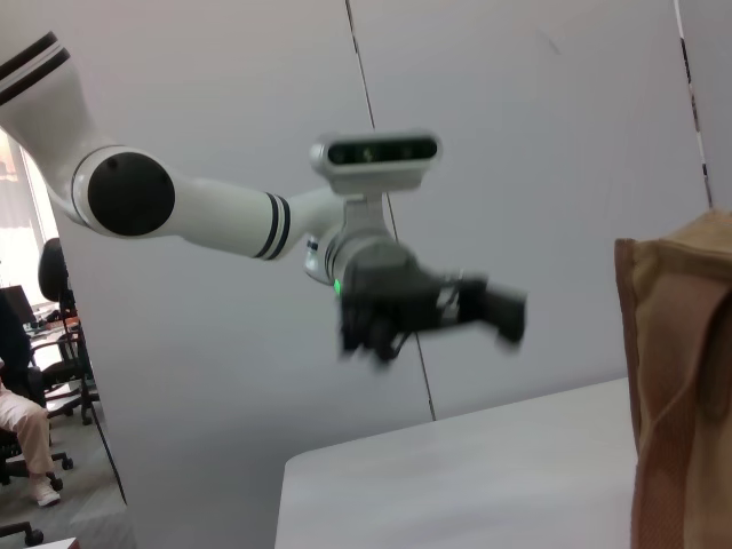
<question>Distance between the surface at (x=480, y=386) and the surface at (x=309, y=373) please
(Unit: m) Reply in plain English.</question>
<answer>Somewhere around 0.219m.</answer>
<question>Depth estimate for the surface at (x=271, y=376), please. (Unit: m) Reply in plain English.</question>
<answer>It's about 0.855m away.</answer>
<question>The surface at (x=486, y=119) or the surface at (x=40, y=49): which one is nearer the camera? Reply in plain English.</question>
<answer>That's the surface at (x=40, y=49).</answer>
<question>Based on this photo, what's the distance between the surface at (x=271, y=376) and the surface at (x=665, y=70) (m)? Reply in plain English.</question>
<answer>Around 0.623m.</answer>
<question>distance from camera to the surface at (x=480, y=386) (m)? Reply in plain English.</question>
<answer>Close to 0.883m.</answer>
